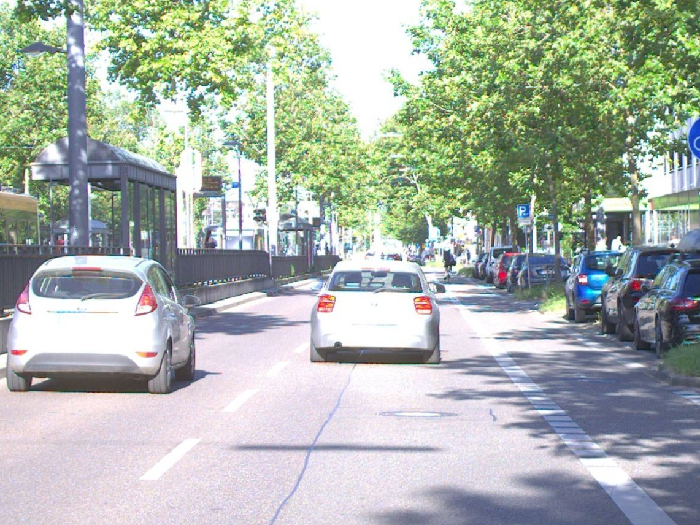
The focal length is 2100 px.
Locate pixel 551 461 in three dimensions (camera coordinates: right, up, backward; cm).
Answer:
(148, -145, -1536)

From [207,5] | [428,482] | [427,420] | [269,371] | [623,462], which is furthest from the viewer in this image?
[207,5]

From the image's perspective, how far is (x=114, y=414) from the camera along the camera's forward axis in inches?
732

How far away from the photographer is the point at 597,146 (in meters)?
48.4

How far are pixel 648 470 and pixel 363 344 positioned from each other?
13.7 m

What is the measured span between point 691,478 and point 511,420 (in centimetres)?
446

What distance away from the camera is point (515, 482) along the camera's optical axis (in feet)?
45.7

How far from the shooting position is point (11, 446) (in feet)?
51.9

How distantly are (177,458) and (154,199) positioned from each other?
27369 mm

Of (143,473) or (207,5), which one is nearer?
(143,473)

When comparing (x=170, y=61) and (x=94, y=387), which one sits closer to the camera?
(x=94, y=387)

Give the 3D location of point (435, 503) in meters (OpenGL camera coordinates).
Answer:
(0.52, -1.46, -12.75)

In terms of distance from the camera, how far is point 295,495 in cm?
1315

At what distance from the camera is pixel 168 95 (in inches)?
2369

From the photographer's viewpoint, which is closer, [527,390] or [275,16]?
[527,390]

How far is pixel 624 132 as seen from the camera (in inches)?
1938

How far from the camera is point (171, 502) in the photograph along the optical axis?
12.7 m

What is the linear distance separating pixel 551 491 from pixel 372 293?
46.7 ft

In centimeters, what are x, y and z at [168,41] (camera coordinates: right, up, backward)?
(-502, 607, -5841)

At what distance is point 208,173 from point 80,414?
36.6 metres

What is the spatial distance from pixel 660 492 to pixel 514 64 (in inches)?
1444

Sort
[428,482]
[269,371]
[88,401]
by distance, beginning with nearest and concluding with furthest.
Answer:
[428,482], [88,401], [269,371]

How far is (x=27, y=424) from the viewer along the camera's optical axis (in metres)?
17.7
